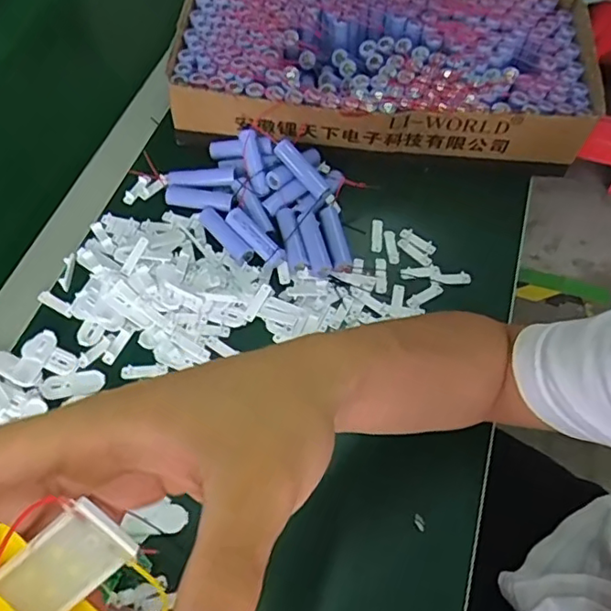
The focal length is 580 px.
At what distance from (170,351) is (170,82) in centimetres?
25.0

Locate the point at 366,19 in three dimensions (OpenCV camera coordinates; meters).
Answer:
(0.061, -0.288, 0.588)

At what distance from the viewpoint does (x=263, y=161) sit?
1.882ft

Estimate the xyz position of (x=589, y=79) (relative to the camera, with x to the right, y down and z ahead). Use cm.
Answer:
(26.0, -20.8, 53.6)

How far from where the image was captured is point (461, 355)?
0.357 meters

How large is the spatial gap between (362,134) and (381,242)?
0.106 metres

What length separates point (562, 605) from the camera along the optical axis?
508 millimetres

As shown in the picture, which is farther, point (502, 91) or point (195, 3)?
point (195, 3)

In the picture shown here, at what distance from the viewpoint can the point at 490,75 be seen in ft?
1.819

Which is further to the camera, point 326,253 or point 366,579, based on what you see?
point 366,579

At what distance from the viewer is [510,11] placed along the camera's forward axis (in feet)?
1.873

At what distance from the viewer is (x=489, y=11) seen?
57.4 centimetres

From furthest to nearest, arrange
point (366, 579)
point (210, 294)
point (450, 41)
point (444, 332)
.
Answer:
point (366, 579), point (450, 41), point (210, 294), point (444, 332)

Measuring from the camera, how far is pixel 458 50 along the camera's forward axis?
1.866 feet

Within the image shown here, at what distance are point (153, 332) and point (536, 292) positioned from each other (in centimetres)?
105.4

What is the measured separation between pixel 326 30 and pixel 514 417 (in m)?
0.418

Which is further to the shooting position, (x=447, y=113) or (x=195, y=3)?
(x=195, y=3)

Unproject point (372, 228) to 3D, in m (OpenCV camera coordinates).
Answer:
(0.064, -0.074, 0.557)

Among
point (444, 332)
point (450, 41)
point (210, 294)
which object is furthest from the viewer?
point (450, 41)

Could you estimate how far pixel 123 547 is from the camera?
15.0cm

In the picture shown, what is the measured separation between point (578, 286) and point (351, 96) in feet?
3.152

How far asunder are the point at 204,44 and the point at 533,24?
0.323 metres

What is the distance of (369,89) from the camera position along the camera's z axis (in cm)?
55.0
